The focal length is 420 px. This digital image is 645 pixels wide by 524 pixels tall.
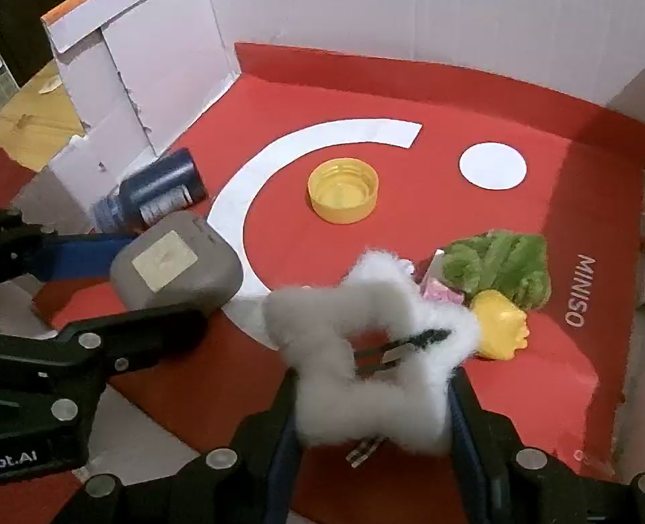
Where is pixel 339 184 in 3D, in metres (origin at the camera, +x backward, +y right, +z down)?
(-0.177, 0.007, -0.033)

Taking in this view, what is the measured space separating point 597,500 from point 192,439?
12.2 cm

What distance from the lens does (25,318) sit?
0.160 meters

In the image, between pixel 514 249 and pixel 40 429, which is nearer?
pixel 40 429

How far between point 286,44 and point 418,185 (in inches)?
4.98

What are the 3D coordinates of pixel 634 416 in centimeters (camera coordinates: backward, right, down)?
(-9.9, 9.9, 5.0)

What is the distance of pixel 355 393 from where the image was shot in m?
0.103

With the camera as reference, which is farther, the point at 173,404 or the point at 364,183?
the point at 364,183

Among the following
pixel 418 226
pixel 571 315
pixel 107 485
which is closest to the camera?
pixel 107 485

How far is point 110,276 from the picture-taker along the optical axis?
0.156 metres

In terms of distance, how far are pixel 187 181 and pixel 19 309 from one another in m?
0.106

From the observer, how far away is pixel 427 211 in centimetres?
17.2

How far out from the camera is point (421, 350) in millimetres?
115

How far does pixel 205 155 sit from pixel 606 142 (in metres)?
0.213

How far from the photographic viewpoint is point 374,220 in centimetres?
17.4

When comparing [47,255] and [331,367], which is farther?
[47,255]

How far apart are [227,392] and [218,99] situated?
0.642 ft

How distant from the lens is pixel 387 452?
0.378 ft

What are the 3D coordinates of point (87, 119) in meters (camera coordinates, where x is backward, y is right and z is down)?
(-0.186, -0.127, -0.075)

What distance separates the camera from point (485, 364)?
12.7cm

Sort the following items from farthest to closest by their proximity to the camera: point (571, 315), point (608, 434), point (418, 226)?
point (418, 226)
point (571, 315)
point (608, 434)

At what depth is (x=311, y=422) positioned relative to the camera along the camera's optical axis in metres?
0.098

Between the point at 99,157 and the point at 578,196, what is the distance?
24.4 centimetres
